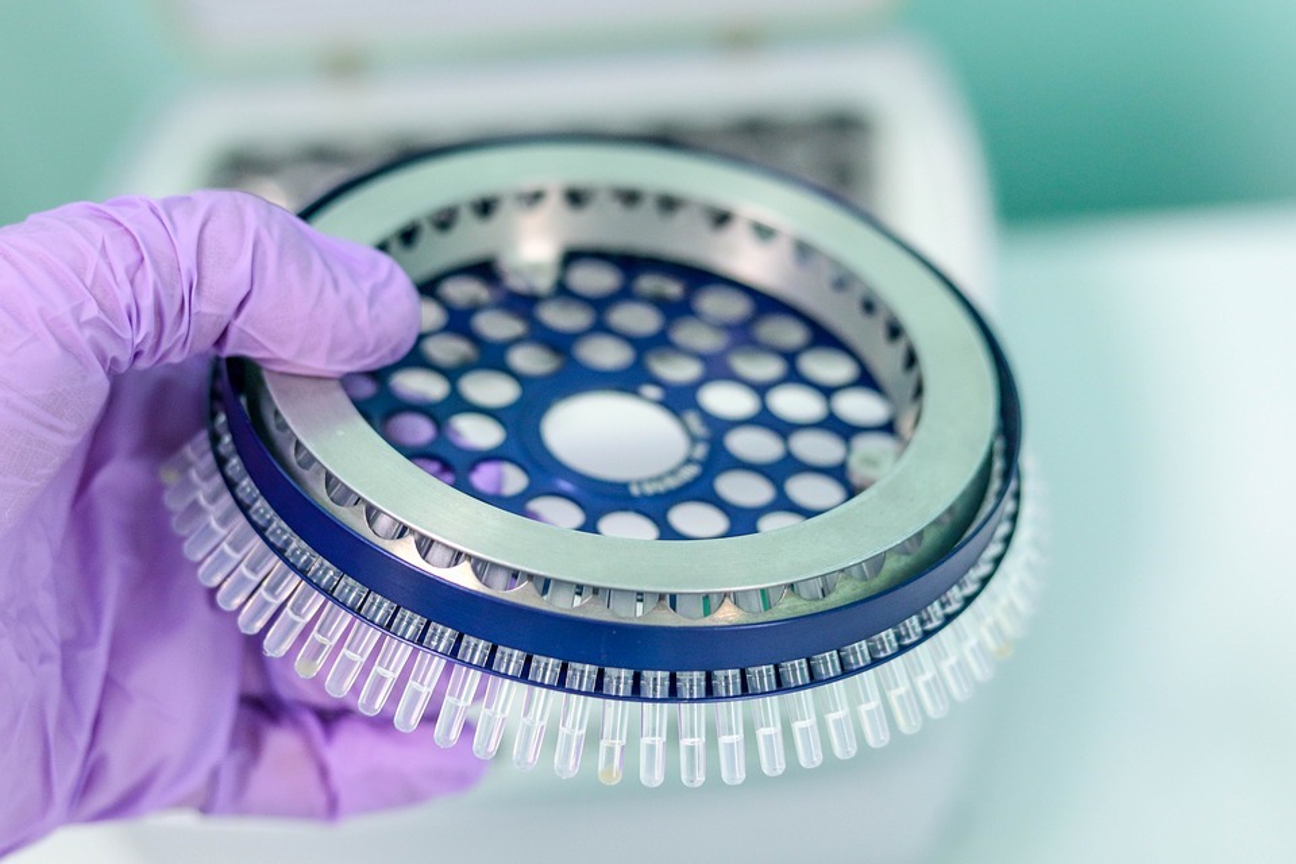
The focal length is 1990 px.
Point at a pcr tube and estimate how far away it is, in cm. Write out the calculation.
Position in the image: (461, 690)
Opposite edges: (442, 745), (478, 639)
Size in pixels = √((478 - 442)² + (745 - 639)²) = 112 px
Real size ≈ 1.8 cm
Distance from the camera = focal length × real size / size in pixels = 1990 × 1.8 / 112 = 32.0 cm
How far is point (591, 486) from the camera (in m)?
0.346
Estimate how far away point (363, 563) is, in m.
0.309
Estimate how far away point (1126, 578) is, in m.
0.452
